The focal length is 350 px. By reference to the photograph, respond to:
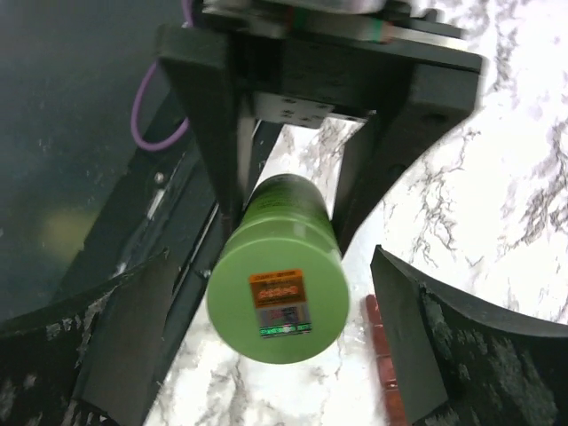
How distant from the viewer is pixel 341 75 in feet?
0.389

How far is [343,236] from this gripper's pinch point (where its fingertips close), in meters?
0.040

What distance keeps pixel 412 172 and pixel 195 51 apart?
342 mm

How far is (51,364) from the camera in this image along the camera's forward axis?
7.2 centimetres

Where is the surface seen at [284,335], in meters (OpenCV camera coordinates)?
(-0.001, 0.042, 0.121)

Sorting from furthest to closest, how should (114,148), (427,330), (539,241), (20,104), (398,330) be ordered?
1. (20,104)
2. (114,148)
3. (539,241)
4. (398,330)
5. (427,330)

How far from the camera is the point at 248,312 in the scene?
0.389ft

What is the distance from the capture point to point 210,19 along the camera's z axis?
0.346ft

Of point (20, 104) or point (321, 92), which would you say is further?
point (20, 104)

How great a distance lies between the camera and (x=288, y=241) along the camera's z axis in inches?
4.37

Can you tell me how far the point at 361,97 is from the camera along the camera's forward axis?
13.2cm

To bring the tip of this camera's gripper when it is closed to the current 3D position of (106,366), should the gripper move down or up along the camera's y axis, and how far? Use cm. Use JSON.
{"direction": "down", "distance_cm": 2.1}

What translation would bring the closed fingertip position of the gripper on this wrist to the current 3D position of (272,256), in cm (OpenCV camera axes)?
(0.1, -0.6, -3.6)

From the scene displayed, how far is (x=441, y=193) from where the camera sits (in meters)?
0.386

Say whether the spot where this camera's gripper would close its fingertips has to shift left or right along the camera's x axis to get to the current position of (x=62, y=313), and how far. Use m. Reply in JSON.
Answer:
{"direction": "left", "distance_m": 0.049}

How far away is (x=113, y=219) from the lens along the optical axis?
0.408m

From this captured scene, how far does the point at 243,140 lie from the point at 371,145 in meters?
0.056

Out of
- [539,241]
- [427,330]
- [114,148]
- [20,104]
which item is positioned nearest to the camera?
[427,330]

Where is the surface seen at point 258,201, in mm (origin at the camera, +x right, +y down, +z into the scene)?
(-13, -6, 164)

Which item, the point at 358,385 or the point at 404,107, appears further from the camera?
the point at 358,385

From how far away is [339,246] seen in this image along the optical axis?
173mm

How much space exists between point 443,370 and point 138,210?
0.391 m

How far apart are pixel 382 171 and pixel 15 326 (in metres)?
0.124

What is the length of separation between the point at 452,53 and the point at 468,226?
315 mm

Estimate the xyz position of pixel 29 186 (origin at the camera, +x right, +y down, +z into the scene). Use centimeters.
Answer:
(-32.1, -3.5, 43.1)

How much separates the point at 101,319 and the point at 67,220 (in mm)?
387
